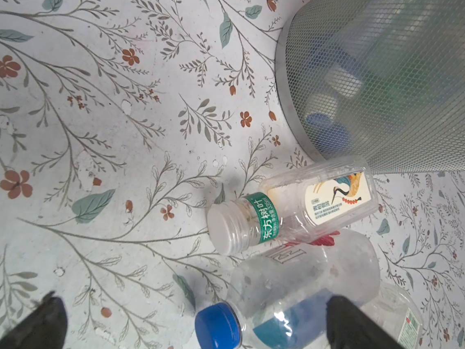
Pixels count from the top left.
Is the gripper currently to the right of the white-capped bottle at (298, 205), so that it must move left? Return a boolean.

False

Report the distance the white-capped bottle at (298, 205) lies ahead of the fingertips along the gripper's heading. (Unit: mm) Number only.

126

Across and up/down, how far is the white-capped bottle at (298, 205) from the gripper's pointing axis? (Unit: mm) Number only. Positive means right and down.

(84, 50)

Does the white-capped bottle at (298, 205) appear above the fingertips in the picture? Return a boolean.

True

